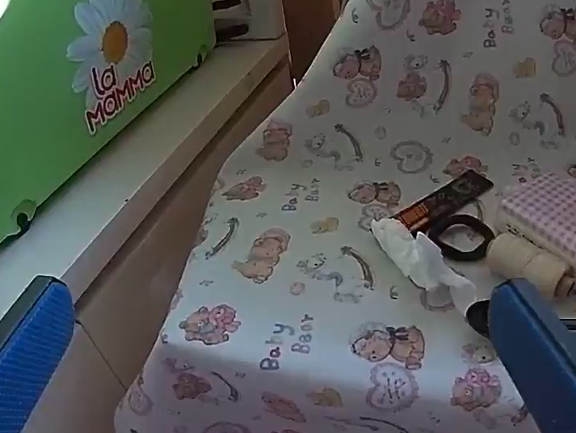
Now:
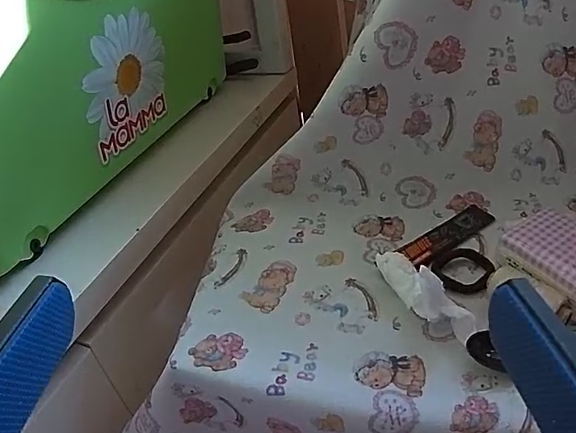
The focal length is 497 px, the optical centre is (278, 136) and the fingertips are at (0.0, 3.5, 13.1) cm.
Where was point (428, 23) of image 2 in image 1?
out of view
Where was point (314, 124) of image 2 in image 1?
[306, 87]
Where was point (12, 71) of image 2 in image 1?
out of view
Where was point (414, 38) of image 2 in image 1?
out of view
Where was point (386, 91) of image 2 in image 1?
[379, 53]
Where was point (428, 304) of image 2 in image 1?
[426, 272]
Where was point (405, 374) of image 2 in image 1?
[404, 345]
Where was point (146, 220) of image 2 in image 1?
[135, 190]
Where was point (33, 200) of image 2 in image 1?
[19, 173]
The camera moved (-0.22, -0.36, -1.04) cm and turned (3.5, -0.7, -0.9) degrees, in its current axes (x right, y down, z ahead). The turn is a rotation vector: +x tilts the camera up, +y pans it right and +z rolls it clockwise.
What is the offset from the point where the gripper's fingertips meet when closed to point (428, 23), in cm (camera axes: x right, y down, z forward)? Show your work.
Match in image 1: out of view, so can't triangulate
Estimated depth ~ 34.5 cm
Right of the camera ~ 11.0 cm
Down from the camera ~ -8.3 cm
From the fingertips = (right, down, depth) - fingertips = (11.0, -8.3, 34.5) - (0.0, 3.5, 13.1) = (11.0, -11.8, 21.4) cm
Is that point where the fingertips would close? no
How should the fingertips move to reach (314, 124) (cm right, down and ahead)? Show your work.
Match in image 1: (306, 87)
Lens distortion: small
With the camera's turn undone = (306, 87) rotated by (-3.5, 0.7, 0.9) degrees = (312, 118)
Parallax in y = 118 - 124 = -6 px, too small to triangulate
Estimated depth ~ 37.4 cm
Right of the camera = (x - centre x) * depth / focal length = (314 - 278) * 37.4 / 497 = 2.7 cm
Down from the camera = (y - centre y) * depth / focal length = (124 - 136) * 37.4 / 497 = -0.9 cm
From the fingertips = (right, down, depth) - fingertips = (2.7, -0.9, 37.4) - (0.0, 3.5, 13.1) = (2.7, -4.4, 24.3) cm
Is that point where the fingertips would close? no
